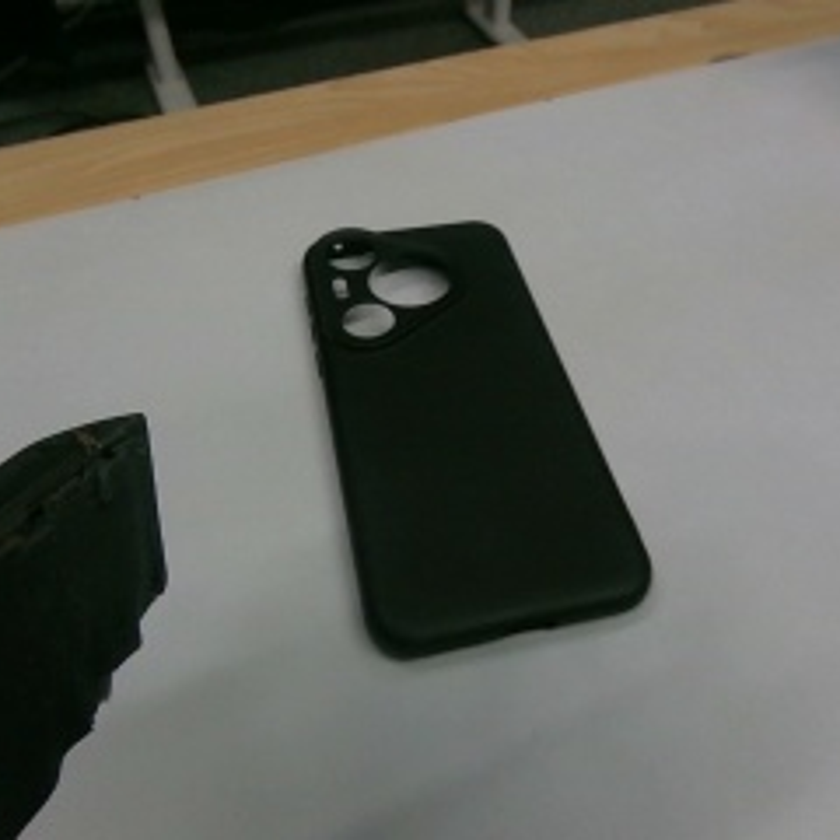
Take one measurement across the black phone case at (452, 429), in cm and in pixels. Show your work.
Actual size ~ 7.5 cm
Edge pixels: (338, 452), (578, 404)
Size in pixels = sqrt((578 - 338)**2 + (452 - 404)**2) = 245 px
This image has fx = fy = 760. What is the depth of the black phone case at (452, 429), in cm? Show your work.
Depth = focal length * actual size / size in pixels = 760 * 7.5 / 245 = 23.3 cm
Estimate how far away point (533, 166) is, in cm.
33.7
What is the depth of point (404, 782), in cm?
17.5
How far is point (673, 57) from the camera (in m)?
0.45
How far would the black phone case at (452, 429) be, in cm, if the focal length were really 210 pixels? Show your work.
Depth = focal length * actual size / size in pixels = 210 * 7.5 / 245 = 6.4 cm
